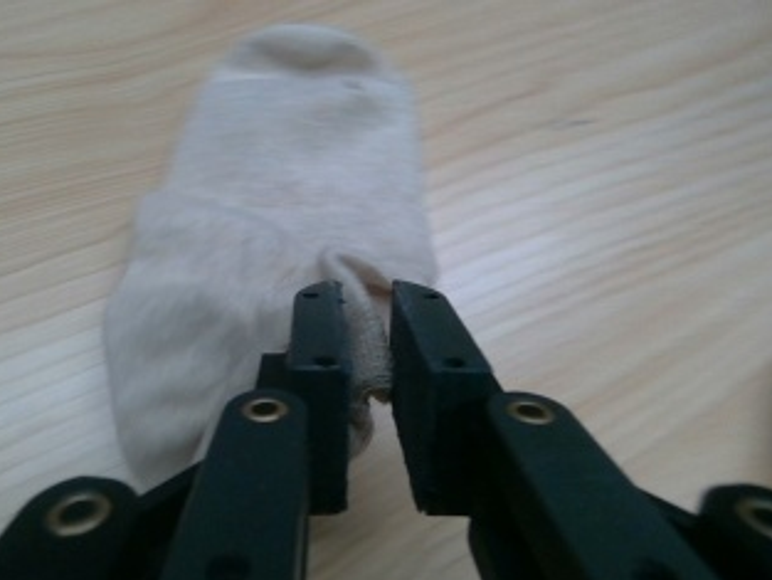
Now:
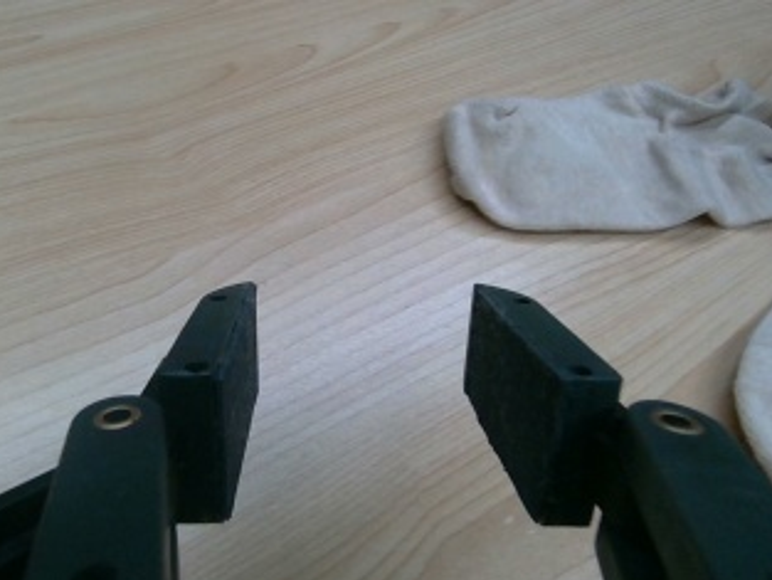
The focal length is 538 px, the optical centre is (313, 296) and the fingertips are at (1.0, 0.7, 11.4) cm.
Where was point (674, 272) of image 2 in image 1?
[737, 255]
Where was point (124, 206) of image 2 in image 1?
[91, 157]
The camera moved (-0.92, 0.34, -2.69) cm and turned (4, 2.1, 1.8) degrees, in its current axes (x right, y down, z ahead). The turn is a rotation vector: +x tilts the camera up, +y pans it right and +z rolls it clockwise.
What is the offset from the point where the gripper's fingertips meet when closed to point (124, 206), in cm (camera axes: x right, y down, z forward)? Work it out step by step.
In image 1: (91, 157)
Lens distortion: small
Corrected for the turn = (91, 157) rotated by (-4, -2.1, -1.8) degrees = (67, 202)
Disparity in x = 67 - 124 = -57 px
Pixels from centre = 67 - 313 = -246 px
Depth = (focal length · move right - pixels from centre · move ahead) / disparity = (538 · (-0.92) - (-246) · (-2.69)) / (-57) = (-494.96 - 661.74) / (-57) = -1156.7 / (-57) = 20.3 cm
Right of the camera = (x - centre x) · depth / focal length = (124 - 313) · 20.3 / 538 = -7.1 cm
Down from the camera = (y - centre y) · depth / focal length = (206 - 296) · 20.3 / 538 = -3.4 cm
Offset = (right, down, depth) - fingertips = (-7.1, -3.4, 20.3) - (1.0, 0.7, 11.4) = (-8.1, -4.1, 8.9) cm
Between the fingers? no
